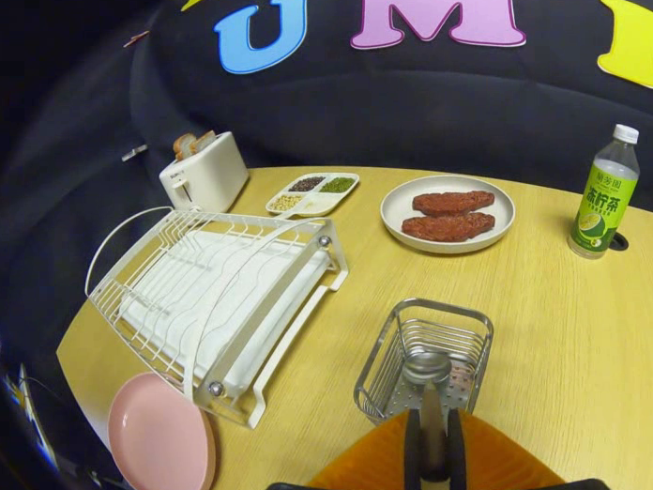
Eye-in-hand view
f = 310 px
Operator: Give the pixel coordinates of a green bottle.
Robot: column 604, row 196
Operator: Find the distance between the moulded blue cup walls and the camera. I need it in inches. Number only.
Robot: moulded blue cup walls not found
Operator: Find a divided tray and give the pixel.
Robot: column 312, row 193
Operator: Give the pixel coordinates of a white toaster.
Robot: column 205, row 176
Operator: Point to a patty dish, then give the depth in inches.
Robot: column 447, row 206, 16.8 inches
